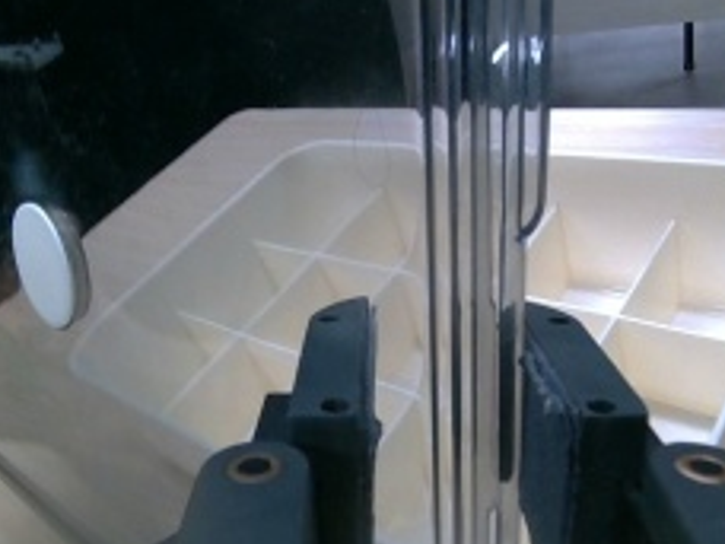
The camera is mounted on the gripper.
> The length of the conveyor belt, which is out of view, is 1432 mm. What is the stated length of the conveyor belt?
1432 mm
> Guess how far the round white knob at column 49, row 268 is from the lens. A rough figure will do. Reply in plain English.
Along the camera's viewing axis, the round white knob at column 49, row 268 is 229 mm out.
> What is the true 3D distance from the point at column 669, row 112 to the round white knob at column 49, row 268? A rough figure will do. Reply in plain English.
The distance of the point at column 669, row 112 from the round white knob at column 49, row 268 is about 390 mm.
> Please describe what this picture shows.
The picture shows a pair of dark gripper jaws and clear, glossy vertical pieces in front of a translucent tray divided into compartments, which rests on a light surface.
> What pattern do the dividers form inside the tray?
A grid
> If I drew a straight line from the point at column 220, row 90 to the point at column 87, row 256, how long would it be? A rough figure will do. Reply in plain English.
The point at column 220, row 90 and the point at column 87, row 256 sit about 80 mm from each other.
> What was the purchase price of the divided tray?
The price of the tray cannot be determined from the photo.
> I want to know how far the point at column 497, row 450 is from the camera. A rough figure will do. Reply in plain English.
The point at column 497, row 450 is at a depth of 85 mm.
